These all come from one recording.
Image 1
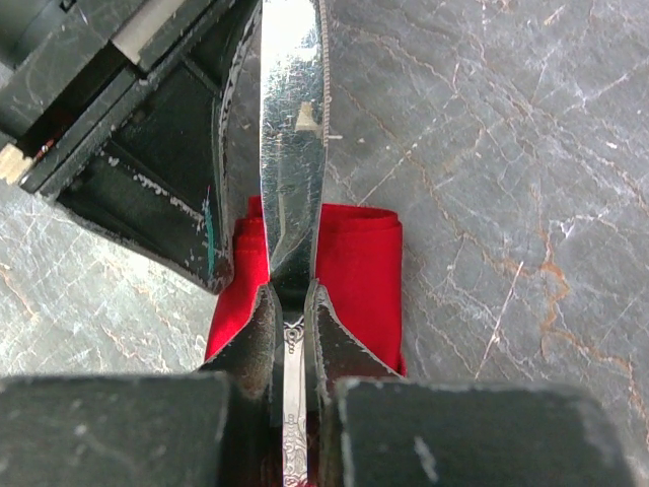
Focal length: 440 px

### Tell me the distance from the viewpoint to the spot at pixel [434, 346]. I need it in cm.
19.8 centimetres or so.

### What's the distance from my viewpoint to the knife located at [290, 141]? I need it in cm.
It's roughly 9.6 centimetres from the lens.

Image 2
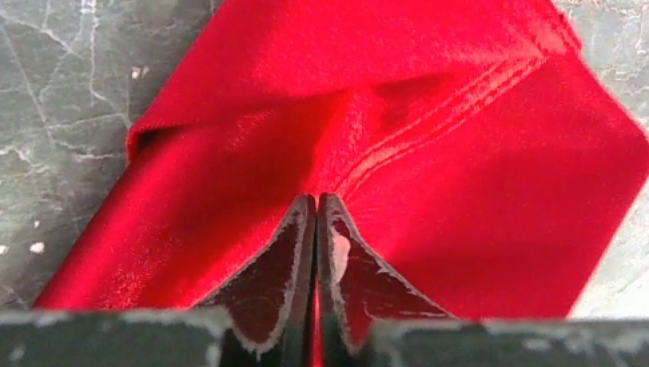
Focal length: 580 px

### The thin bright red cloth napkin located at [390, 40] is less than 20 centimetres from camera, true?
Yes.

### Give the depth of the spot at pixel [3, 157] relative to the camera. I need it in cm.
The spot at pixel [3, 157] sits about 11.0 centimetres away.

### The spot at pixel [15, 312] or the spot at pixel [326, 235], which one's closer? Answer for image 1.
the spot at pixel [326, 235]

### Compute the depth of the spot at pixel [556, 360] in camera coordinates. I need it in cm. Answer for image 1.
Around 19.5 centimetres.

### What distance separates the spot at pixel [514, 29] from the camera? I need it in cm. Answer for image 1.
Around 21.0 centimetres.

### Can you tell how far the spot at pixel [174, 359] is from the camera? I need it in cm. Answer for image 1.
Estimated at 20.4 centimetres.

